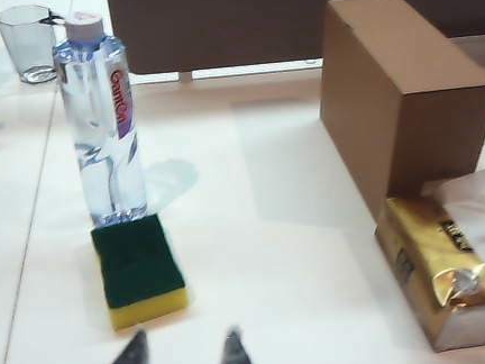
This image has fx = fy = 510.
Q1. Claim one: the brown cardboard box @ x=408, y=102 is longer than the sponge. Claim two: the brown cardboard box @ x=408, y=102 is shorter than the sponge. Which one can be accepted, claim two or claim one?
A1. Claim one.

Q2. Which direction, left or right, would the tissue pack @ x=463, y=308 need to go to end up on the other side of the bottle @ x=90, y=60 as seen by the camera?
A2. Left.

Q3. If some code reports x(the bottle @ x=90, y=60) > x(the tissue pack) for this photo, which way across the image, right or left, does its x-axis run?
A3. Left.

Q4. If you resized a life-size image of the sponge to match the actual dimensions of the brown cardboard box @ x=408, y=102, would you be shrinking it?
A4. No.

